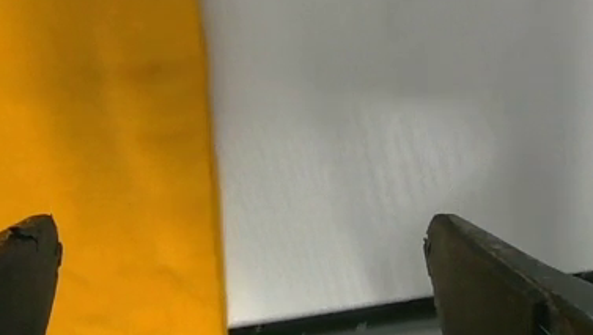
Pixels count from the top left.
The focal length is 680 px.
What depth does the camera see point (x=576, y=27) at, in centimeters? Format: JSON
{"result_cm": 17.6}
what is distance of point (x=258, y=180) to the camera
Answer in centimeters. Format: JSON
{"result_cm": 20.2}
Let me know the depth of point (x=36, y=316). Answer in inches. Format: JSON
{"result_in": 5.1}
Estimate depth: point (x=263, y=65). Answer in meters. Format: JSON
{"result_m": 0.186}
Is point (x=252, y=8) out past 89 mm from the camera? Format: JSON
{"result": true}
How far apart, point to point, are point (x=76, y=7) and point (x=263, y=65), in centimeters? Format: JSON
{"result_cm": 5.4}
